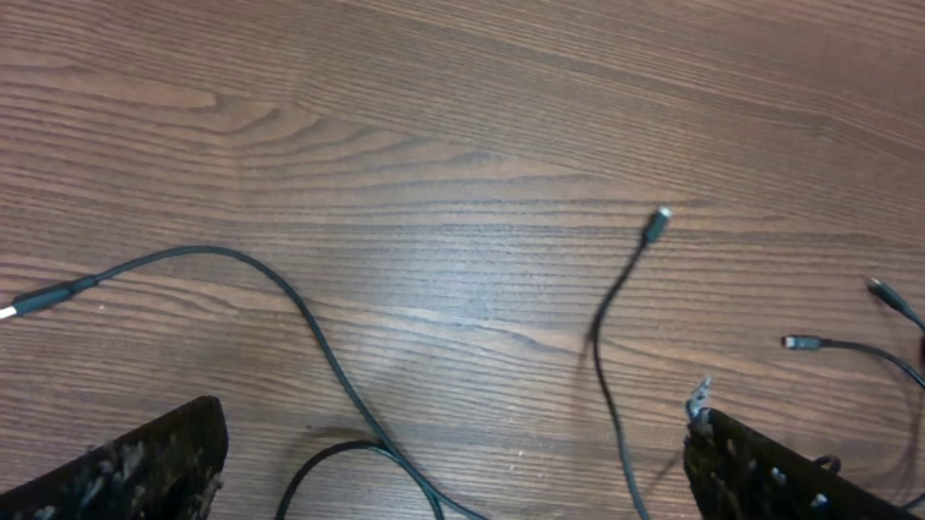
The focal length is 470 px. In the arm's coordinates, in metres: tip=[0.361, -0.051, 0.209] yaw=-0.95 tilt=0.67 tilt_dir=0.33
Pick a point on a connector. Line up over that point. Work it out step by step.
Connector: pixel (659, 217)
Spot straight below the gripper: (388, 370)
Gap right in the image ≈ 0.202 m
Gap up in the image ≈ 0.115 m
Image right, in the arm's axes = (cos(yaw), sin(yaw)) = (cos(-0.95), sin(-0.95)) = (0.582, -0.813)
Image up, in the arm's axes = (-sin(yaw), cos(yaw)) = (0.813, 0.582)
Move = gap right × image right + gap up × image up = 0.202 × (0.582, -0.813) + 0.115 × (0.813, 0.582) = (0.211, -0.097) m
New position = tip + move = (0.361, -0.051) + (0.211, -0.097) = (0.572, -0.148) m
Distance to move = √(0.211² + (-0.097)²) = 0.232 m
Lined up before moving (within 0.02 m)? 0.232 ≥ 0.02, so no
